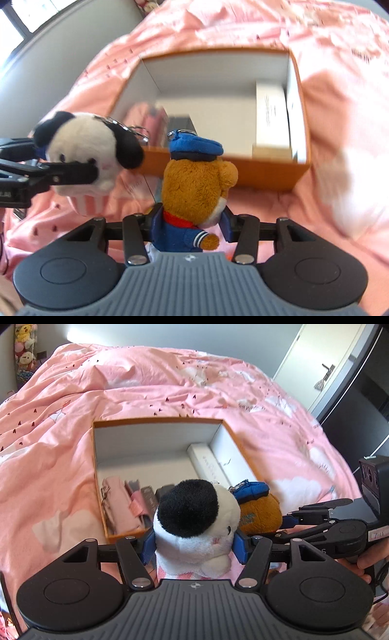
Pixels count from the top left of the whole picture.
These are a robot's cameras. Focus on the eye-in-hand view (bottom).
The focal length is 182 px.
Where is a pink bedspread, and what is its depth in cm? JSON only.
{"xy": [122, 384], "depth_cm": 51.1}
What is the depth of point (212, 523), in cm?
10.7
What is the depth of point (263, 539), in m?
0.10
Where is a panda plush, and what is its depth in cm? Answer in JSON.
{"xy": [194, 518], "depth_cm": 10.5}
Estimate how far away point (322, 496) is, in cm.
34.9
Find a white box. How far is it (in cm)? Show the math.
Pixel: (209, 465)
Edges: (196, 473), (217, 461)
Size in pixels = sqrt((217 - 196)^2 + (473 - 461)^2) = 24 px
Physical size: about 5.9 cm
Depth = focal length * physical size / size in pixels = 182 * 5.9 / 24 = 44.7 cm
